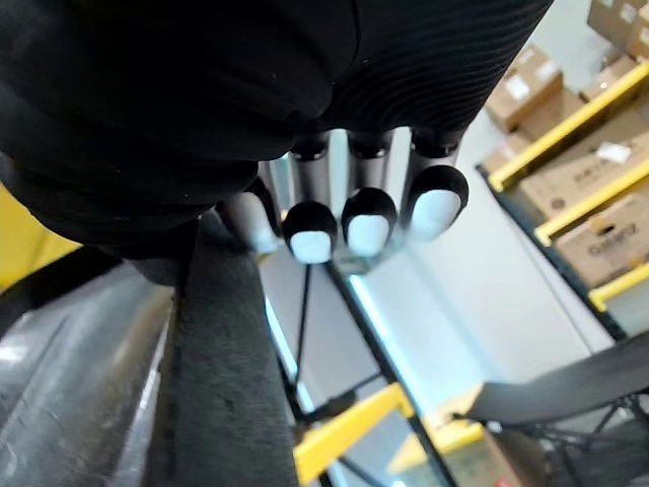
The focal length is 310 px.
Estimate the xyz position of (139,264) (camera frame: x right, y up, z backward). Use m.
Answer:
(-0.055, -0.003, -0.093)

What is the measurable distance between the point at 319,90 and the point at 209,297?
6.2 cm

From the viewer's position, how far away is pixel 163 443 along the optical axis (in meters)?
0.08

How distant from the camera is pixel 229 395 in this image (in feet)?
0.29

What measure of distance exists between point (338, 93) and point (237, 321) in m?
0.07

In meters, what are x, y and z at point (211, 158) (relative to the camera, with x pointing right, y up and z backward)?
(-0.023, 0.021, -0.066)

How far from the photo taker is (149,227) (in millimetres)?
77

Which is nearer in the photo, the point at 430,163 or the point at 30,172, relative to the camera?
the point at 30,172

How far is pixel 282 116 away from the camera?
0.216 ft

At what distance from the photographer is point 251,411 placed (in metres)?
0.10

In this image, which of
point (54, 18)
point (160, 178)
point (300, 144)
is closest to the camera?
point (54, 18)

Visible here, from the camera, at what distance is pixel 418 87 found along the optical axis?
8.4cm

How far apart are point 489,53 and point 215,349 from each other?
10.4 centimetres

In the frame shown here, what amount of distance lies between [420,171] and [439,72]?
0.04 meters

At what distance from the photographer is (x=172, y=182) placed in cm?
6.7

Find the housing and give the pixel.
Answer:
[92,386]

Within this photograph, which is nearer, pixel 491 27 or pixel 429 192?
pixel 491 27

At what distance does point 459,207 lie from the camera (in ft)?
0.41
